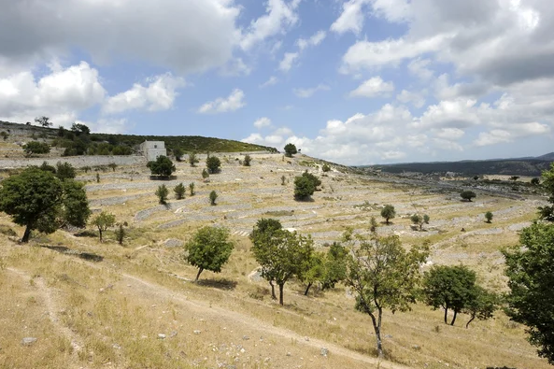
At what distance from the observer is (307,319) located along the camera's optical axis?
80.6 ft

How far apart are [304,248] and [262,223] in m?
22.6

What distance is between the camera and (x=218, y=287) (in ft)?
105

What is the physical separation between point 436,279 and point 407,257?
1941 cm

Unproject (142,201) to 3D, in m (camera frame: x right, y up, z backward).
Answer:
(-31.72, -4.03, -71.64)

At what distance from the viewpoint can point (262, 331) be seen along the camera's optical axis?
695 inches

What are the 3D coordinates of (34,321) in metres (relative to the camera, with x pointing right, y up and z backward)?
(-10.46, -5.92, -13.09)

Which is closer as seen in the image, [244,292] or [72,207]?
[244,292]

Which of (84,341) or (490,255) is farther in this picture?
(490,255)

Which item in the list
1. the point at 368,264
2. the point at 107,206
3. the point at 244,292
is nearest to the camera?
the point at 368,264

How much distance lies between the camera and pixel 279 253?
94.8 ft

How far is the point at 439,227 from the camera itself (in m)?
71.9

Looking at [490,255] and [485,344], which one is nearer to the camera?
[485,344]

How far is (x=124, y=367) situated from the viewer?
1108cm

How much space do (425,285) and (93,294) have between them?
106ft

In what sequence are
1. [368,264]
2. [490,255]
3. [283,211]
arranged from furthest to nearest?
[283,211] > [490,255] > [368,264]

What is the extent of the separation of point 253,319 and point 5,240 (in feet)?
85.2

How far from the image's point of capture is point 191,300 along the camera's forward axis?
21.9m

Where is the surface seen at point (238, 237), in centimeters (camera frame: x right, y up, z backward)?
(-744, -1038, -5898)

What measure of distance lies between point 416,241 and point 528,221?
33877 mm

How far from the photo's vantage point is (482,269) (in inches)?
1961

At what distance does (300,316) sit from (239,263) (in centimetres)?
2087

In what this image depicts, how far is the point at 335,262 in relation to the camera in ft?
79.6
